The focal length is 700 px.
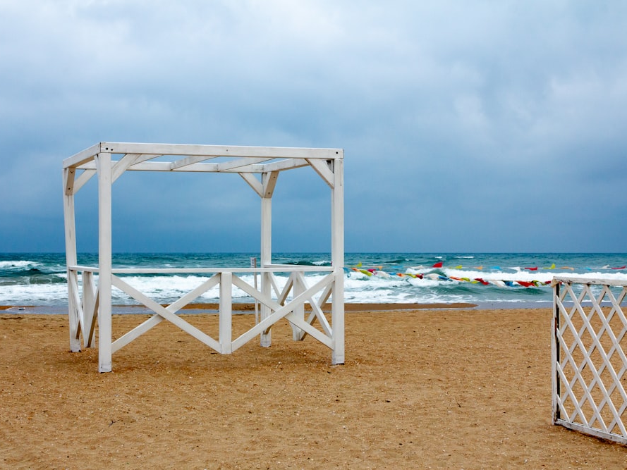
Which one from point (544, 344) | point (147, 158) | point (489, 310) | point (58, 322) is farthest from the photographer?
point (489, 310)

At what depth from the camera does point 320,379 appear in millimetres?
7750

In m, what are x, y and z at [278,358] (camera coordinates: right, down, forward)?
(-0.46, 1.62, 9.21)

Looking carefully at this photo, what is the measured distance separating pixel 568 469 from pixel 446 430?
1162 millimetres

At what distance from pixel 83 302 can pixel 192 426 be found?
4100 mm

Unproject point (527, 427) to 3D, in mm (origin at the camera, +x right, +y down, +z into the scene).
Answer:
(1719, 1549, 5622)

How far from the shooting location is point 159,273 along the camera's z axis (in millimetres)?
8274

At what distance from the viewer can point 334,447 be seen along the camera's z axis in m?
5.16

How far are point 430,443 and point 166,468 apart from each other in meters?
1.93

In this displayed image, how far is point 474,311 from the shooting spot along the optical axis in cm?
1659

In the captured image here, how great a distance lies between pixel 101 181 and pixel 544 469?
5.47m

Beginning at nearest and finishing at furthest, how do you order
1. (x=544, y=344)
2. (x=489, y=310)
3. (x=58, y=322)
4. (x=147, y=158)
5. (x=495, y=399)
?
(x=495, y=399)
(x=147, y=158)
(x=544, y=344)
(x=58, y=322)
(x=489, y=310)

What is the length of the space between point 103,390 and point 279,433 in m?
2.43

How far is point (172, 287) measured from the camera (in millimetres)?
29912

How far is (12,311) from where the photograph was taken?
17346 mm

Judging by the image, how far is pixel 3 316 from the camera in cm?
1580

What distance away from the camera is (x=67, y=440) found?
537 centimetres

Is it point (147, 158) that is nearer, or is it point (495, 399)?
point (495, 399)

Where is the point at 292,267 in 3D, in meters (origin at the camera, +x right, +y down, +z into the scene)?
(-0.28, 0.44, 9.42)

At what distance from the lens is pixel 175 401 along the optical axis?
671 centimetres

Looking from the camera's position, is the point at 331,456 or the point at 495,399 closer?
the point at 331,456

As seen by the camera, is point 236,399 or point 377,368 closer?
point 236,399

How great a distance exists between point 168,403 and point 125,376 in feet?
4.77
